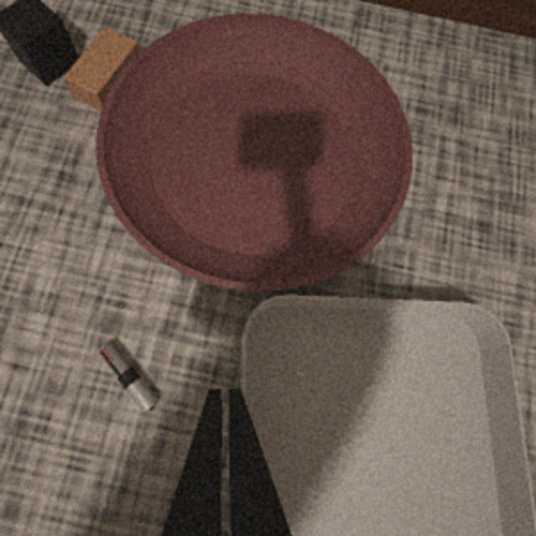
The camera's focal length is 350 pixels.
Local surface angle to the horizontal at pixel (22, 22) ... 0 degrees
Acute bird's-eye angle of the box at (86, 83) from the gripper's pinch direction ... 61 degrees
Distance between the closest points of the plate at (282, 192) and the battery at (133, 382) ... 5.6 centimetres
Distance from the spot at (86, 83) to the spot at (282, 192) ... 14.8 centimetres
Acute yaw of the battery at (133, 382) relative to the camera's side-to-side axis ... 48 degrees
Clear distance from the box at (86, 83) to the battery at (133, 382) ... 16.3 centimetres
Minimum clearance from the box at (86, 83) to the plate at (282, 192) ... 1.1 centimetres
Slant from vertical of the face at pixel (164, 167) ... 90 degrees
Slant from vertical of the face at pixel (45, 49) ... 0 degrees
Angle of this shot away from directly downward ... 19 degrees
